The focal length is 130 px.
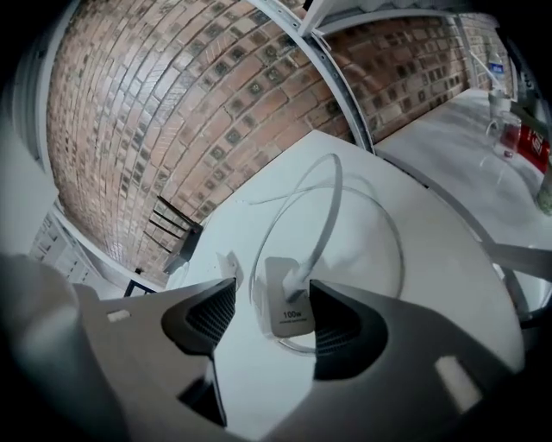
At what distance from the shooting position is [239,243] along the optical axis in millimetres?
241

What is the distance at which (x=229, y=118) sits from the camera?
32.9 cm

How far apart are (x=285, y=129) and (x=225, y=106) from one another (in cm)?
19.7

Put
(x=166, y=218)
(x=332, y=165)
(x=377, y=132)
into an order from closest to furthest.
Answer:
(x=332, y=165) < (x=377, y=132) < (x=166, y=218)

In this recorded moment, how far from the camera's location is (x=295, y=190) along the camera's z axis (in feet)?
0.739

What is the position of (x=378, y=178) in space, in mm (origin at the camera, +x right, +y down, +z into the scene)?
(122, -45, 126)

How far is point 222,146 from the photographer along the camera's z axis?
0.384 metres

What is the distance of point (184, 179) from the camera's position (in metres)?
0.449

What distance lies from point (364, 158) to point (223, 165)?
426mm

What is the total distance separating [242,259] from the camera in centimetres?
20.5

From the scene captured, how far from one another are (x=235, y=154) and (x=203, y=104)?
191 millimetres

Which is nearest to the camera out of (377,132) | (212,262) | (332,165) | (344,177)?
(344,177)

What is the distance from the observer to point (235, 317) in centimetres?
14.0

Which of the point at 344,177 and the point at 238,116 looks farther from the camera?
the point at 238,116

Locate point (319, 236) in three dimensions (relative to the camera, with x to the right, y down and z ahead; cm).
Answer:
(4.9, 2.2, 13.9)

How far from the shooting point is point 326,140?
0.265m

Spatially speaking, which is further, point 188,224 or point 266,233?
point 188,224

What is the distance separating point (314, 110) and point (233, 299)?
473 millimetres

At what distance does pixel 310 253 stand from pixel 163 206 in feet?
2.358

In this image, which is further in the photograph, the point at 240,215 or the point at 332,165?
the point at 240,215

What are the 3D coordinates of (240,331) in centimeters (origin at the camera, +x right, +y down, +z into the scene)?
(-4.1, 13.6, 12.2)

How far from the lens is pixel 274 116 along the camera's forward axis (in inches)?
13.07

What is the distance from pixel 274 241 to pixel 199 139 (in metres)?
0.425
